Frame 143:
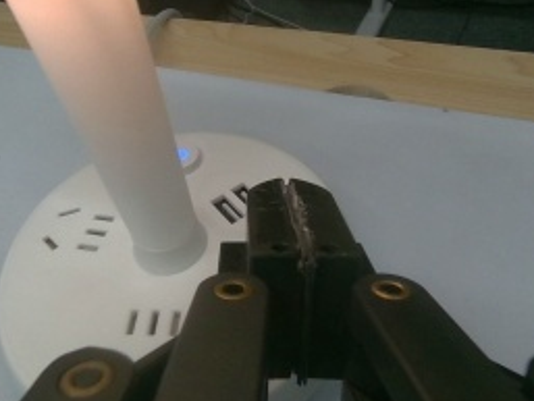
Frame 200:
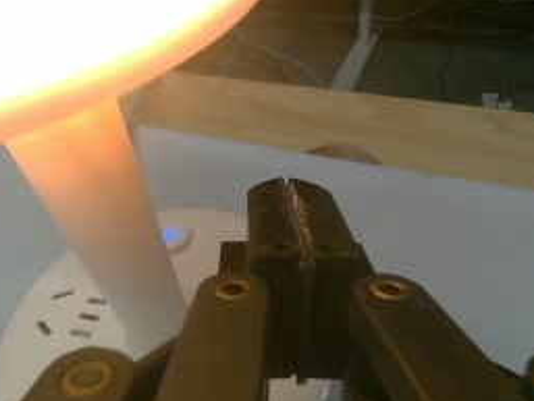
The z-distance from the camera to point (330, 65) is 157.0 centimeters.
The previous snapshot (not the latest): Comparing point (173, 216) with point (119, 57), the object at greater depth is point (173, 216).
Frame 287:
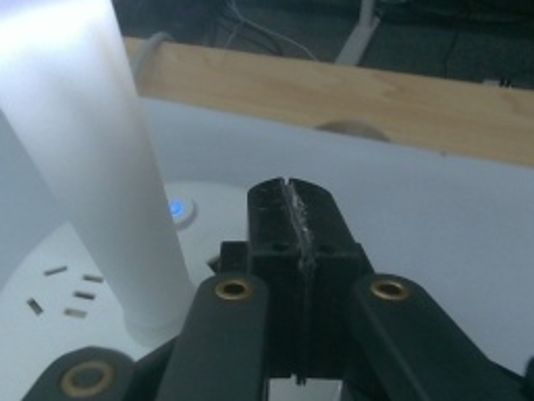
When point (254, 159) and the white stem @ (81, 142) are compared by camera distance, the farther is point (254, 159).
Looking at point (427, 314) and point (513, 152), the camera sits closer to point (427, 314).
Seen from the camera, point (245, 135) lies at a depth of 24.1 centimeters.
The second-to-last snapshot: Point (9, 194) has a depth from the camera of 24.6 centimeters.
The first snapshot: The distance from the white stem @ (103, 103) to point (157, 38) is 27.7 centimeters.
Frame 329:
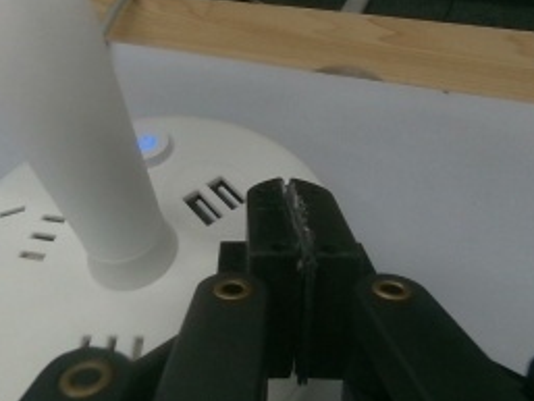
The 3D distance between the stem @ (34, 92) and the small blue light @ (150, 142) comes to 7.5 centimeters.
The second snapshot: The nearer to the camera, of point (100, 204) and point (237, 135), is point (100, 204).
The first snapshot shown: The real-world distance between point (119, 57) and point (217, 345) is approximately 5.9 centimeters.
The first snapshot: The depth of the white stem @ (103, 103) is 9.2 centimeters.
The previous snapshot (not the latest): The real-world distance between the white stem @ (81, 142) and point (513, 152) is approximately 24.6 centimeters.
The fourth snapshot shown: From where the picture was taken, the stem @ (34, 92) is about 6.9 centimeters away.
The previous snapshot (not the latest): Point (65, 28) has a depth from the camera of 6.2 centimeters.
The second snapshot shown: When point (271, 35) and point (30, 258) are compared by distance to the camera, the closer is point (30, 258).
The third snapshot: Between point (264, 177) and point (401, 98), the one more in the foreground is point (264, 177).
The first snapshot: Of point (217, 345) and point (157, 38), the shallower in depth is point (217, 345).
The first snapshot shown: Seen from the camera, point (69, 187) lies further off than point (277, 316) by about 8.5 centimeters.
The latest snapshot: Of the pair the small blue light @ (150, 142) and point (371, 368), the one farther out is the small blue light @ (150, 142).
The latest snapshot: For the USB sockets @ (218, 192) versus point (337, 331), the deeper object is the USB sockets @ (218, 192).
